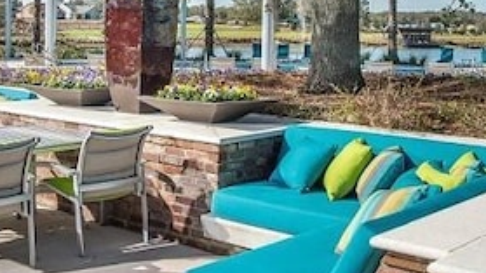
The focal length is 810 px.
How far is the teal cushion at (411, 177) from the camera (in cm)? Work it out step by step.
Edge pixels: (391, 187), (425, 182)
Physical span ≈ 18.1 cm
Span in pixels = √((425 − 391)² + (187 − 182)²) = 34 px
Depth = focal length × physical span / span in pixels = 810 × 18.1 / 34 = 431.2 cm
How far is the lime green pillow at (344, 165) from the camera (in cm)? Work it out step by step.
Edge pixels: (363, 139), (328, 199)
Physical span ≈ 38.1 cm
Span in pixels = √((363 − 328)² + (199 − 139)²) = 69 px
Depth = focal length × physical span / span in pixels = 810 × 38.1 / 69 = 447.3 cm
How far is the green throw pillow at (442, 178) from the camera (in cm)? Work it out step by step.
Edge pixels: (415, 173), (468, 178)
Physical span ≈ 25.5 cm
Span in pixels = √((468 − 415)² + (178 − 173)²) = 53 px
Depth = focal length × physical span / span in pixels = 810 × 25.5 / 53 = 389.7 cm
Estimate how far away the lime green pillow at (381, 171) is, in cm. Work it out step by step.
Edge pixels: (401, 149), (357, 200)
Physical span ≈ 36.1 cm
Span in pixels = √((401 − 357)² + (200 − 149)²) = 67 px
Depth = focal length × physical span / span in pixels = 810 × 36.1 / 67 = 436.4 cm
